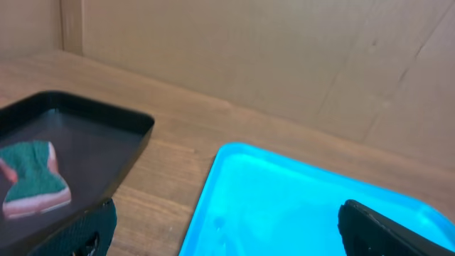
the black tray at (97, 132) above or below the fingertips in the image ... above
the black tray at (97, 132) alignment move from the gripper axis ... left by 21 centimeters and down by 10 centimeters
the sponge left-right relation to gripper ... left
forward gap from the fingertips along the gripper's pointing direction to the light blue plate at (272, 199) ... 20 centimeters
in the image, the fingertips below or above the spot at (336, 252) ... above
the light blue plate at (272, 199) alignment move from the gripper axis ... right by 7 centimeters and down by 18 centimeters
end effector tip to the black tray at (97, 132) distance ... 35 centimeters
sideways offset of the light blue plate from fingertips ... right by 7 centimeters
